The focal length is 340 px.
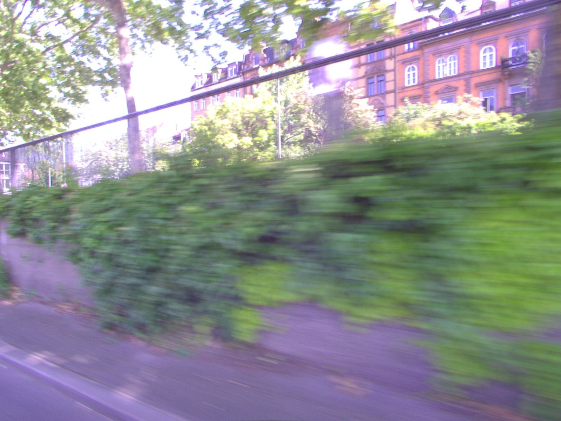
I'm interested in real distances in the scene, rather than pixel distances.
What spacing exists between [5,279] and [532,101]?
7658mm

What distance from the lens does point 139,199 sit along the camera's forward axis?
11.1ft

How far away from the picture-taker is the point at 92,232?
387cm

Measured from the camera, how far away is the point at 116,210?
13.7 ft

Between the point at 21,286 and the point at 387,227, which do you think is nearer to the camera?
the point at 387,227

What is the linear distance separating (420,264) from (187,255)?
188 cm

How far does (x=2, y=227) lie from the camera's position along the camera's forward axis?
640 centimetres

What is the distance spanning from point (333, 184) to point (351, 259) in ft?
1.88

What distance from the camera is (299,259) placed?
277 centimetres

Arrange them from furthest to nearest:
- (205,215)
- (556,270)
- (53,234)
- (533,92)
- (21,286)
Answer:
(21,286)
(53,234)
(205,215)
(533,92)
(556,270)

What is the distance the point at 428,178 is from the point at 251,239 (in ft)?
4.69

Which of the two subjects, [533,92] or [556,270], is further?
[533,92]

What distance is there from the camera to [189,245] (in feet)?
9.61

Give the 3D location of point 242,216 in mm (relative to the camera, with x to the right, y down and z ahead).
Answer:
(-343, 51, 3083)

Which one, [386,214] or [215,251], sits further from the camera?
[215,251]

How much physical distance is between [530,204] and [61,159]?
20.6 feet

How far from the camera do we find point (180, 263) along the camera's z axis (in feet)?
9.92

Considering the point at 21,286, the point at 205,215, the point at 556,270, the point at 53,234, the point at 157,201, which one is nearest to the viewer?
the point at 556,270

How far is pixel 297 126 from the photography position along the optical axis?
340cm

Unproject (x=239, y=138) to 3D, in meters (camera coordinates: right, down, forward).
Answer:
(-0.44, -0.73, 3.65)

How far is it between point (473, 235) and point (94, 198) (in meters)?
4.07

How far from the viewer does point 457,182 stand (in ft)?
6.98

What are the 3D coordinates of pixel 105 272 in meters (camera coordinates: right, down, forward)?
(-1.96, 0.66, 3.77)
